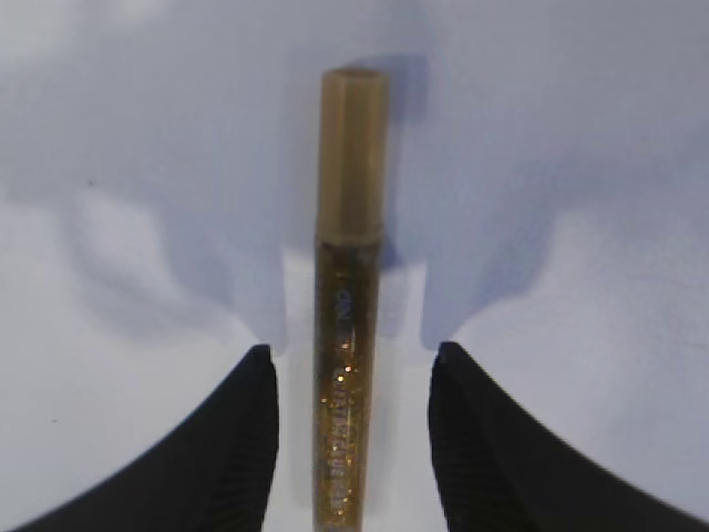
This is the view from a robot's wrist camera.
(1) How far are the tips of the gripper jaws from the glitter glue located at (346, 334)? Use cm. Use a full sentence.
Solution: The gap between the jaw tips and the glitter glue located at (346, 334) is about 0.6 cm.
